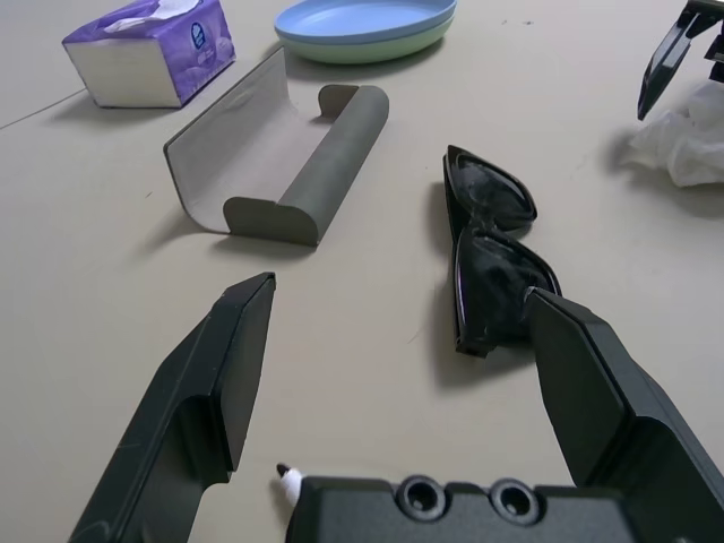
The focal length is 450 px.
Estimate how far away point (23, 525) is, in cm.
15.5
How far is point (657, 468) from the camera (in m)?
0.075
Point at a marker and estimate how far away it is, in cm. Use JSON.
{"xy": [290, 475], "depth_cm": 15.2}
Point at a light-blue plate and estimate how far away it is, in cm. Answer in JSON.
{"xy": [312, 22], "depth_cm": 47.4}
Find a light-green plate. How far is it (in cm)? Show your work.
Position in the image: (360, 53)
Endpoints: (295, 53), (441, 36)
Span in pixels = √((441 - 295)² + (53 - 36)²) = 147 px
Physical span ≈ 14.0 cm
Distance from the camera = focal length × physical span / span in pixels = 450 × 14.0 / 147 = 42.9 cm
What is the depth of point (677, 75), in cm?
35.0
